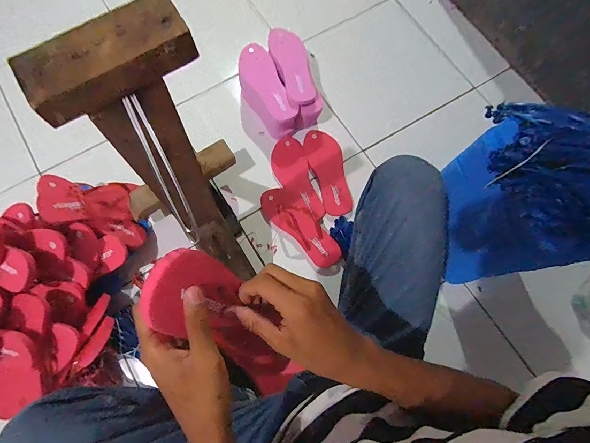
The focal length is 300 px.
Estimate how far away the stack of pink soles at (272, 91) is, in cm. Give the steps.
Opposite edges: (243, 48), (289, 134)
True size ≈ 26.7 cm
Apparent size = √((289 - 243)² + (134 - 48)²) = 98 px
Depth = focal length × true size / apparent size = 300 × 26.7 / 98 = 81.7 cm
